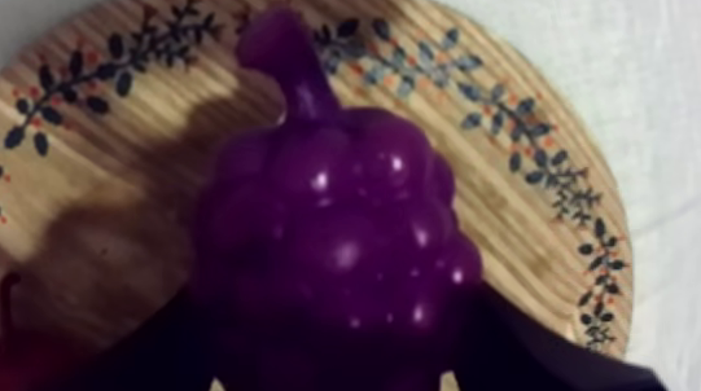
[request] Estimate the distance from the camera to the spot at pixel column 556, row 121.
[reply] 17.6 cm
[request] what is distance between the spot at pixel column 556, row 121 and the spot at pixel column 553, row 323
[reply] 8.7 cm
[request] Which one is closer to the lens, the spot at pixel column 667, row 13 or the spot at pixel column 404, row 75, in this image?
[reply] The spot at pixel column 404, row 75
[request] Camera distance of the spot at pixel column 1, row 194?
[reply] 14.0 cm
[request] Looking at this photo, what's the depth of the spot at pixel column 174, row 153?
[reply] 15.5 cm
